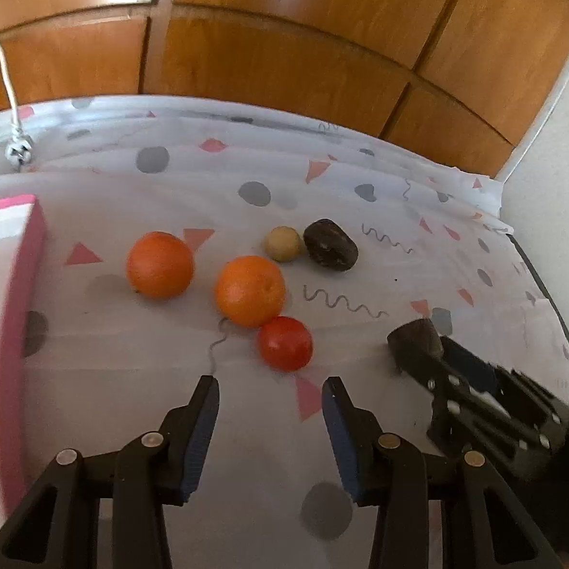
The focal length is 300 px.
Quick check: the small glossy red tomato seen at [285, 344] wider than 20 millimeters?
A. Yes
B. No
A
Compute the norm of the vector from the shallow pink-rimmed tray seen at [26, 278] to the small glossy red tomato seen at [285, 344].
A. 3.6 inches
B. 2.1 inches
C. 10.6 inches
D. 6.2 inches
D
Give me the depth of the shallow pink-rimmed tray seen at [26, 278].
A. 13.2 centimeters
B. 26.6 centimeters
A
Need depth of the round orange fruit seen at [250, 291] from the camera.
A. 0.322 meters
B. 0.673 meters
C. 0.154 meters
C
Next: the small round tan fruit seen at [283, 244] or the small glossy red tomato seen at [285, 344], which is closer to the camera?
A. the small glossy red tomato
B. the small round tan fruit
A
